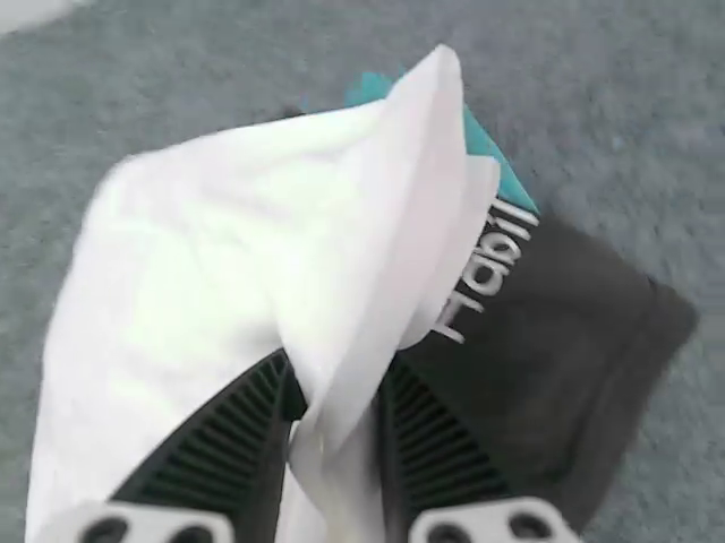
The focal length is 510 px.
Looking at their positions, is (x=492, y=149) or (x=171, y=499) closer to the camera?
(x=171, y=499)

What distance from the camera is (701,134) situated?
27.1 cm

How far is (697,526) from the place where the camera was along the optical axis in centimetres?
20.5

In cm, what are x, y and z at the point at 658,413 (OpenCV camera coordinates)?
(12.3, 6.1, 22.1)

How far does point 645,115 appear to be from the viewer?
277 mm

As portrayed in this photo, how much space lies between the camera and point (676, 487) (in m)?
0.211

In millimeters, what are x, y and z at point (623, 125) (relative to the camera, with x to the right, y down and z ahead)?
(134, -79, 275)

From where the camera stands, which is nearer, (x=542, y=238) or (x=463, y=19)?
(x=542, y=238)

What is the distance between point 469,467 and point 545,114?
239 mm

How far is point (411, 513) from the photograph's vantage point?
8.2cm

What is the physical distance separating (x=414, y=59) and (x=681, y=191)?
162 mm

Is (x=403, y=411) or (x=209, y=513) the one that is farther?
(x=403, y=411)

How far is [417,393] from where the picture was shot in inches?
4.40

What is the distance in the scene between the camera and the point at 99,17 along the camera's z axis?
325mm

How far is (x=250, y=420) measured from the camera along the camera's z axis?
0.100m

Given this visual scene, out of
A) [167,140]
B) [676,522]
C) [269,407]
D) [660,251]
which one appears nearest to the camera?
[269,407]

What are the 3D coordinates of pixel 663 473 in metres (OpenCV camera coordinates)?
(0.121, 0.084, 0.213)

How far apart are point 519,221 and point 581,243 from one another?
2.5 centimetres

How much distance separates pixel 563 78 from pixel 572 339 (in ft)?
0.579

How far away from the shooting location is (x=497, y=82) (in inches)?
11.45

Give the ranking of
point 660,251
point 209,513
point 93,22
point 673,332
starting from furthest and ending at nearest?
point 93,22 → point 660,251 → point 673,332 → point 209,513

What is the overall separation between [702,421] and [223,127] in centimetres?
27.7

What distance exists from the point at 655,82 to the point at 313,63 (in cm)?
19.4
